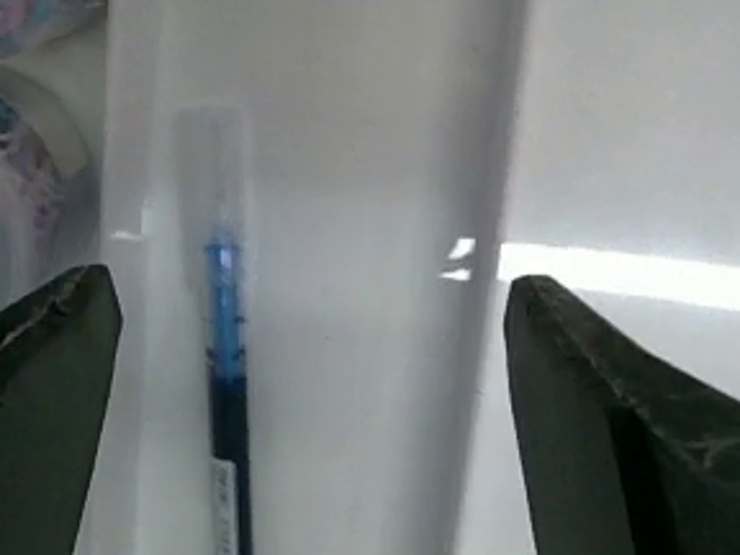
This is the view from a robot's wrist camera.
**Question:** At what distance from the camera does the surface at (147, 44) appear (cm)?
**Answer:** 22.4 cm

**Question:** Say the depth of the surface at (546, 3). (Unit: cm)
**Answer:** 22.1 cm

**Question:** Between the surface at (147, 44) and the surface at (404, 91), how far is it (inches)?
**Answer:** 2.3 in

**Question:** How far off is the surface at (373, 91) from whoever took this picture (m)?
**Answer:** 0.229 m

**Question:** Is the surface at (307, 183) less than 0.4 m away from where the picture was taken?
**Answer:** Yep

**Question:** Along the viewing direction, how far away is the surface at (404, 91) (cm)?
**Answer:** 22.8 cm

